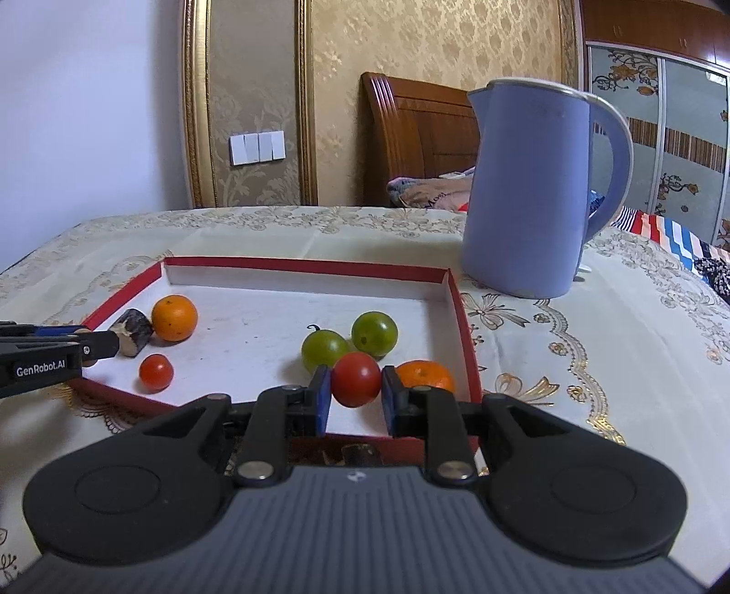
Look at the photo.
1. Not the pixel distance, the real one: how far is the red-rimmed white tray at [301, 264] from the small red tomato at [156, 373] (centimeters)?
17.3 centimetres
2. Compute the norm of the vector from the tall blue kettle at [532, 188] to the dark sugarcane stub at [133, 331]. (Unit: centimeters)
39.2 centimetres
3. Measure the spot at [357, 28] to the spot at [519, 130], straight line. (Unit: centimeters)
107.2 centimetres
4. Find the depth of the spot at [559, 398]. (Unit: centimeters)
20.7 centimetres
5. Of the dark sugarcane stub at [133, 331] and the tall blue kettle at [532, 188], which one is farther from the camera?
the tall blue kettle
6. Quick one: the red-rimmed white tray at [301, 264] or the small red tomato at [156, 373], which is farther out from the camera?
the red-rimmed white tray
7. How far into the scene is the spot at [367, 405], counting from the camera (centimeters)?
21.4 centimetres
